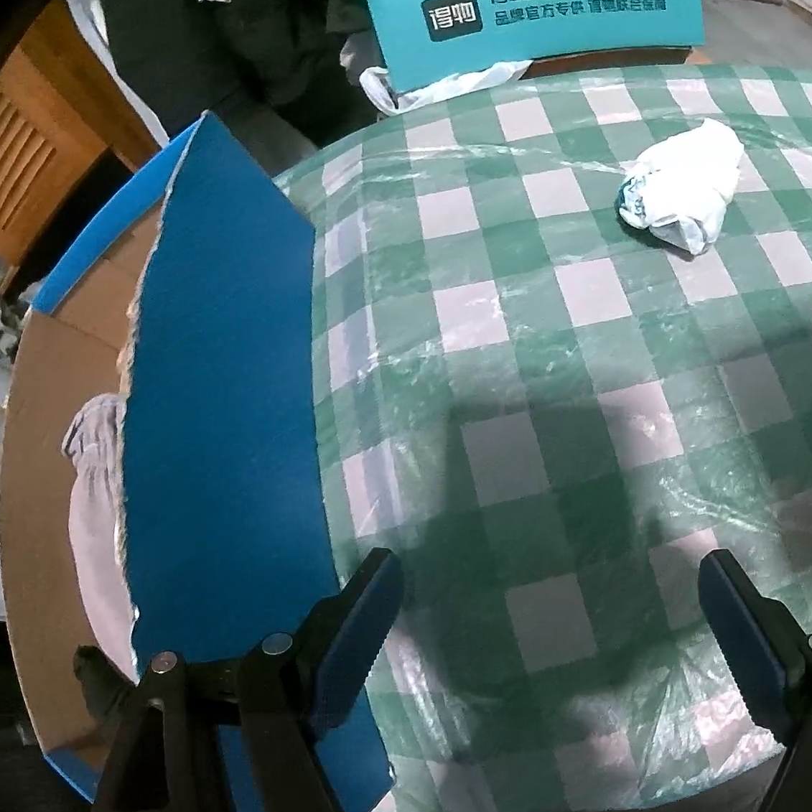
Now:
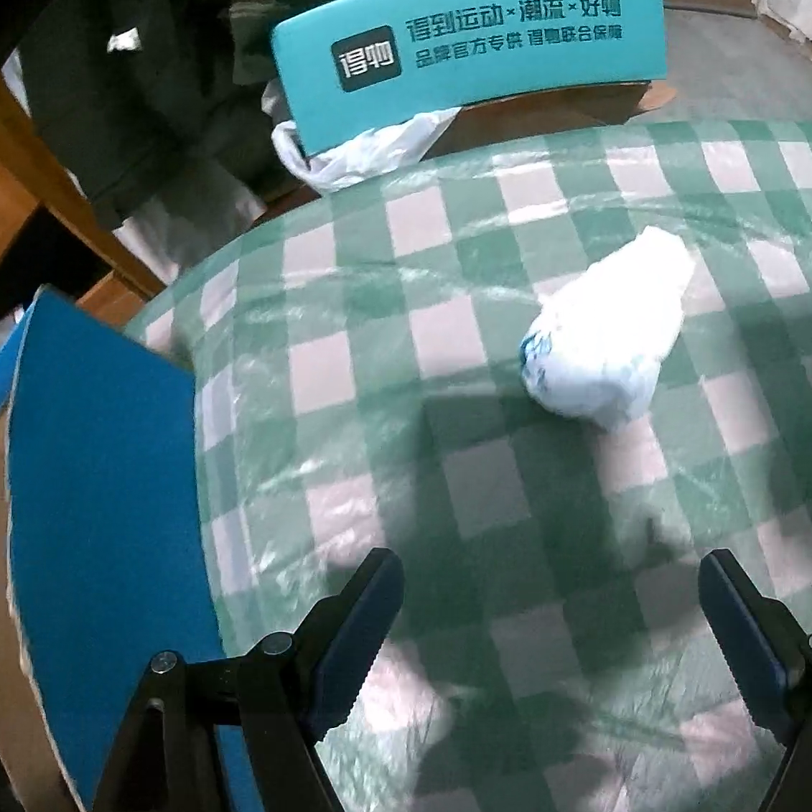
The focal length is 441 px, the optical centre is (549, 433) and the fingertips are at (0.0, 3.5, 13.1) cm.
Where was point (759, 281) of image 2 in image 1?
[793, 175]
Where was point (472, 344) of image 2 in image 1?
[575, 197]
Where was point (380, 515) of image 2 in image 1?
[503, 309]
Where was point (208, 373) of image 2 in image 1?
[332, 222]
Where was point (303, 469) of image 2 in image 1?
[431, 275]
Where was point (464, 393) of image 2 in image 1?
[572, 227]
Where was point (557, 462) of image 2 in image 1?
[649, 276]
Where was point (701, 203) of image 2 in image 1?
[743, 119]
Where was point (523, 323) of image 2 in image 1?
[616, 183]
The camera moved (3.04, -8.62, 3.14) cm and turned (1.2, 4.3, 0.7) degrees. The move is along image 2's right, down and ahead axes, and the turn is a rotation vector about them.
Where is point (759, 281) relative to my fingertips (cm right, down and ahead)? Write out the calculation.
Same point in image 1: (793, 175)
Lens distortion: too large to triangulate
Depth ≈ 20.3 cm
Right of the camera ≈ 11.1 cm
Down from the camera ≈ -8.0 cm
Offset = (right, down, depth) − fingertips = (11.1, -8.0, 20.3) − (0.0, 3.5, 13.1) = (11.1, -11.5, 7.2) cm
Between the fingers? no
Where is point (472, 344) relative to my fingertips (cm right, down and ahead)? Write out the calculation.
Same point in image 1: (575, 197)
Lens distortion: too large to triangulate
Depth ≈ 18.8 cm
Right of the camera ≈ -3.4 cm
Down from the camera ≈ -3.9 cm
Offset = (right, down, depth) − fingertips = (-3.4, -3.9, 18.8) − (0.0, 3.5, 13.1) = (-3.4, -7.4, 5.7) cm
Between the fingers? no
